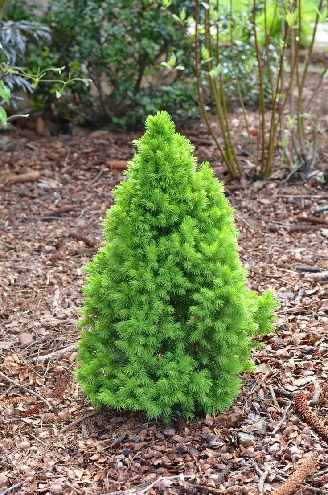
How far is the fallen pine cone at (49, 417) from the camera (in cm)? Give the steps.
Endpoints: (40, 417), (57, 417)
Actual size ≈ 7.6 cm
Size in pixels = 57 - 40 = 17 px
Focal length ≈ 550 px
Depth = focal length × actual size / size in pixels = 550 × 7.6 / 17 = 245.9 cm
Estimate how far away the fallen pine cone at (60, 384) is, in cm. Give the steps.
Endpoints: (65, 374), (56, 398)
Actual size ≈ 12.0 cm
Size in pixels = √((65 - 56)² + (398 - 374)²) = 26 px
Depth = focal length × actual size / size in pixels = 550 × 12.0 / 26 = 253.8 cm
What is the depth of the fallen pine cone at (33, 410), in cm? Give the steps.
Endpoints: (22, 417), (43, 403)
Actual size ≈ 11.7 cm
Size in pixels = √((43 - 22)² + (417 - 403)²) = 25 px
Depth = focal length × actual size / size in pixels = 550 × 11.7 / 25 = 257.4 cm
